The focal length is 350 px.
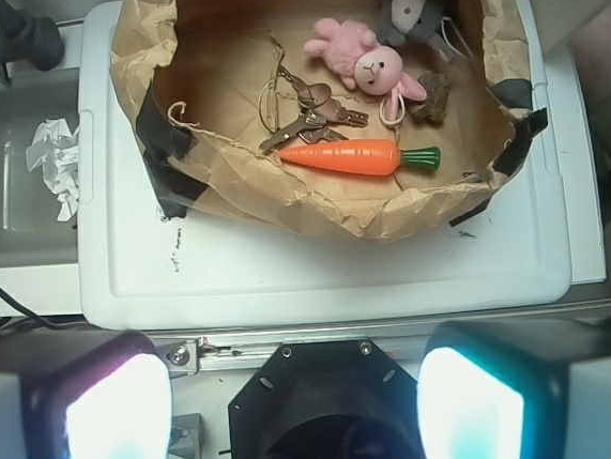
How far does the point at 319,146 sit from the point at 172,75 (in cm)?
14.4

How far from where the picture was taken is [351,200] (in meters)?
0.294

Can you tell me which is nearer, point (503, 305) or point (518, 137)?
point (518, 137)

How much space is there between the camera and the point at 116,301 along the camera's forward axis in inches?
10.91

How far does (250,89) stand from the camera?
0.299 metres

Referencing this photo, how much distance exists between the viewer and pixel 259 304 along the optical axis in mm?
283

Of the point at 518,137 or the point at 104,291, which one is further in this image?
the point at 104,291

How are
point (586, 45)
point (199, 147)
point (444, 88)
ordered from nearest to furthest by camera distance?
point (199, 147) < point (444, 88) < point (586, 45)

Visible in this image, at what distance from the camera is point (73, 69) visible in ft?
1.002

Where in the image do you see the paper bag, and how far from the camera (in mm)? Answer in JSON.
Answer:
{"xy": [224, 172], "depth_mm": 177}

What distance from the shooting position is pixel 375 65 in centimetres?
26.8

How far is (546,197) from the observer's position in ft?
0.990

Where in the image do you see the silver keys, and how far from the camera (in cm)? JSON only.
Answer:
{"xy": [308, 121], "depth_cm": 29.7}

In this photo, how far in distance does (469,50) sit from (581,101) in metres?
0.144

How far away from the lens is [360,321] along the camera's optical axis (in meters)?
0.288

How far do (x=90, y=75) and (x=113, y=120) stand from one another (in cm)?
5.0

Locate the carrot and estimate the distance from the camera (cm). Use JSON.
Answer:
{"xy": [346, 159], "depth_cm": 28.3}

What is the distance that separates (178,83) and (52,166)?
5.46 inches

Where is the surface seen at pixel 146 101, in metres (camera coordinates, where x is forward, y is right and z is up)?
(0.173, -0.081, 0.066)

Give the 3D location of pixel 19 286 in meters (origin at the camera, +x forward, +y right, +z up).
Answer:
(0.283, -0.252, -0.050)
